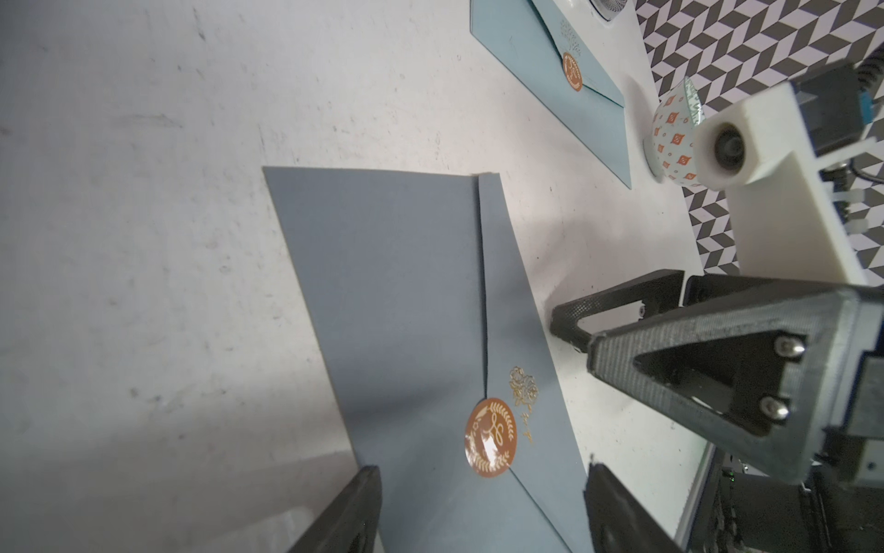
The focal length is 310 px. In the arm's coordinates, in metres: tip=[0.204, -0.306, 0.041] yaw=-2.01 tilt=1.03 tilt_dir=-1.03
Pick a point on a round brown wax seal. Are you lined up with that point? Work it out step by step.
Round brown wax seal: pixel (489, 436)
Spot straight below the gripper: (422, 461)
Error right in the picture ≈ 0.035 m
Error up in the picture ≈ 0.005 m
Picture right, in the arm's axes = (cos(yaw), sin(yaw)) = (cos(-2.01), sin(-2.01)) = (-0.425, -0.905)
Picture up, in the arm's axes = (-sin(yaw), cos(yaw)) = (0.905, -0.425)
Move = error right × picture right + error up × picture up = 0.035 × (-0.425, -0.905) + 0.005 × (0.905, -0.425) = (-0.010, -0.034) m
Goal = tip + move = (0.204, -0.306) + (-0.010, -0.034) = (0.194, -0.340) m
Length of the move = √((-0.010)² + (-0.034)²) = 0.035 m
Lined up (within 0.02 m)? 0.035 ≥ 0.02, so no
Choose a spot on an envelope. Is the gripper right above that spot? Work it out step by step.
Envelope: pixel (403, 248)
Spot straight below the gripper: (422, 461)
Error right in the picture ≈ -0.014 m
Error up in the picture ≈ 0.074 m
Picture right, in the arm's axes = (cos(yaw), sin(yaw)) = (cos(-2.01), sin(-2.01)) = (-0.425, -0.905)
Picture up, in the arm's axes = (-sin(yaw), cos(yaw)) = (0.905, -0.425)
Move = error right × picture right + error up × picture up = -0.014 × (-0.425, -0.905) + 0.074 × (0.905, -0.425) = (0.073, -0.019) m
Goal = tip + move = (0.204, -0.306) + (0.073, -0.019) = (0.277, -0.325) m
Length of the move = √(0.073² + (-0.019)²) = 0.075 m
Lined up (within 0.02 m)? 0.075 ≥ 0.02, so no
